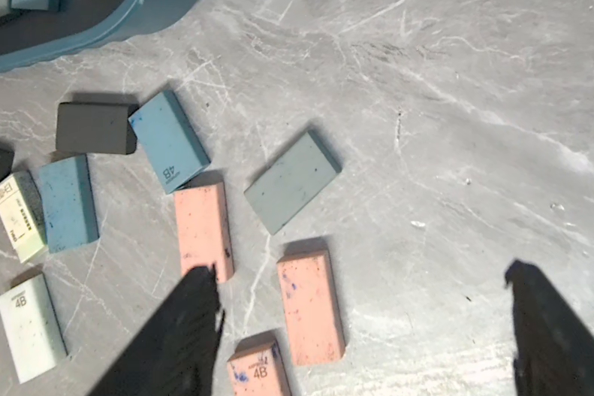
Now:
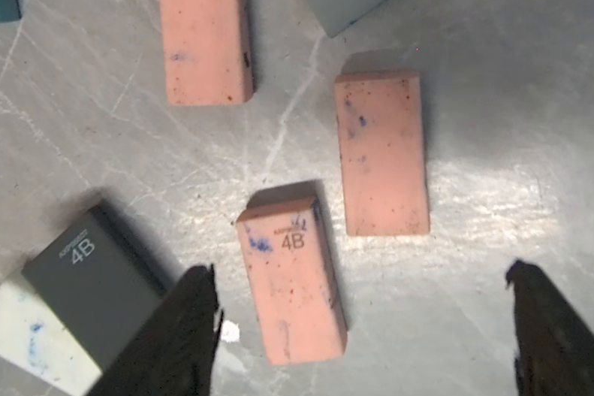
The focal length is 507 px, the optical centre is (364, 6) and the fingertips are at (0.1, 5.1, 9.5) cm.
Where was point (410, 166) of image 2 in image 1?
[324, 313]
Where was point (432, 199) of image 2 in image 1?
[345, 335]
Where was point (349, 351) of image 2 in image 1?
out of view
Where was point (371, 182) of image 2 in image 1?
[303, 327]
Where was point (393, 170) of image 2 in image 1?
[315, 317]
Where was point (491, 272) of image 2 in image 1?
[389, 384]
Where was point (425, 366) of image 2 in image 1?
out of view
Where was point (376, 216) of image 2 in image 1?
[308, 350]
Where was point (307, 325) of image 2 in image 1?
out of view
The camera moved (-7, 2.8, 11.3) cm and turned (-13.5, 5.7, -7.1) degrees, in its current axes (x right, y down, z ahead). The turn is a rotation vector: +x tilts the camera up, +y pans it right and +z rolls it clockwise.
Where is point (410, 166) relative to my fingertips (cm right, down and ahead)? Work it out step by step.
Match in image 1: (324, 313)
Lens distortion: small
With the camera's turn undone = (324, 313) rotated by (13.5, -5.7, 7.1) degrees = (252, 162)
Disparity in x = 252 - 410 = -158 px
Pixels from centre = 252 - 364 = -112 px
Depth = (focal length · move right - pixels from centre · move ahead) / disparity = (507 · (-7) - (-112) · 11.3) / (-158) = (-3549 - (-1265.6)) / (-158) = -2283.4 / (-158) = 14.5 cm
Right of the camera ≈ 1.3 cm
Down from the camera ≈ 4.2 cm
From the fingertips = (right, down, depth) - fingertips = (1.3, 4.2, 14.5) - (0.1, 5.1, 9.5) = (1.2, -0.9, 5.0) cm
Is that point where the fingertips would close? no
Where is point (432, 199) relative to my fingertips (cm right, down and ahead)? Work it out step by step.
Match in image 1: (345, 335)
Lens distortion: small
With the camera's turn undone = (345, 335) rotated by (13.5, -5.7, 7.1) degrees = (269, 181)
Disparity in x = 269 - 432 = -163 px
Pixels from centre = 269 - 364 = -95 px
Depth = (focal length · move right - pixels from centre · move ahead) / disparity = (507 · (-7) - (-95) · 11.3) / (-163) = (-3549 - (-1073.5)) / (-163) = -2475.5 / (-163) = 15.2 cm
Right of the camera ≈ 2.0 cm
Down from the camera ≈ 5.4 cm
From the fingertips = (right, down, depth) - fingertips = (2.0, 5.4, 15.2) - (0.1, 5.1, 9.5) = (1.9, 0.3, 5.7) cm
Is that point where the fingertips would close? no
